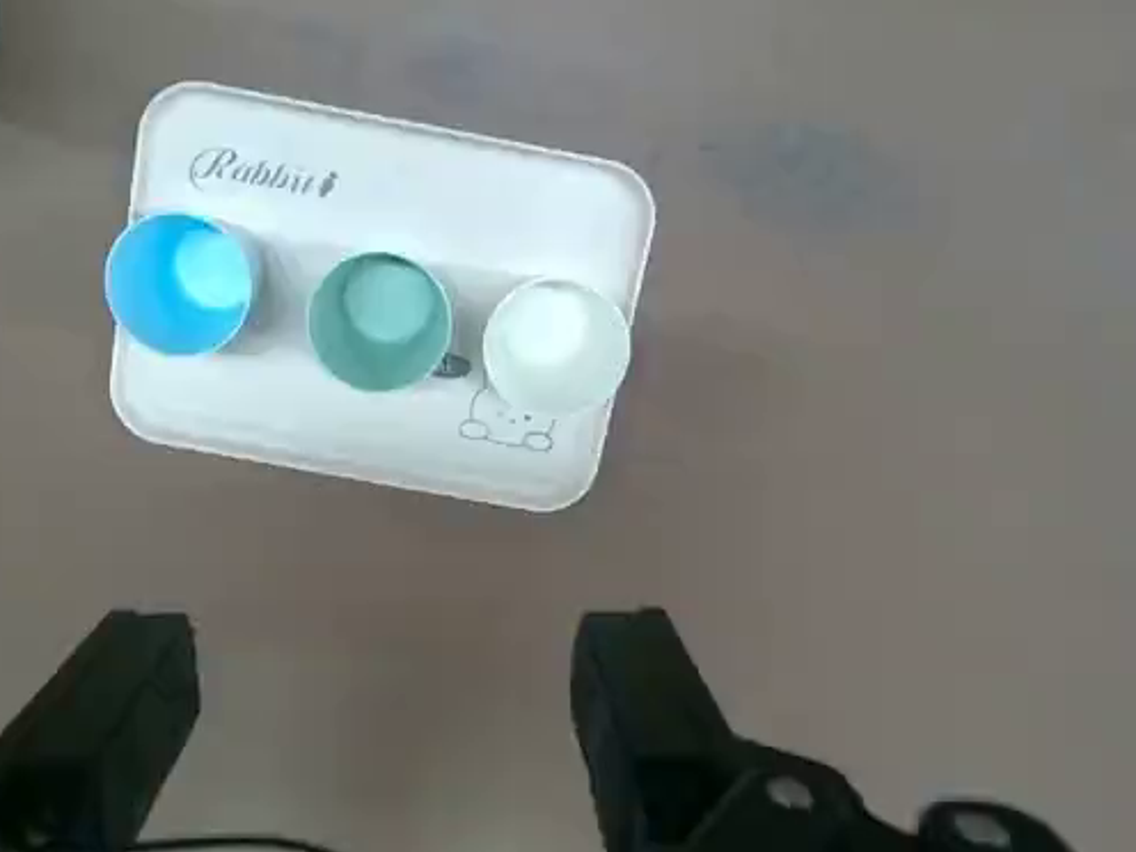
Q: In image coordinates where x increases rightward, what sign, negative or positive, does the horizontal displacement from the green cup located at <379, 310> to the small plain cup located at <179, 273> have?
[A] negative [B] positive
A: [A]
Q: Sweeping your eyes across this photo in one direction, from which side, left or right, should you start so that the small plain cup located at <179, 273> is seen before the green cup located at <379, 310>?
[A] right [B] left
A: [B]
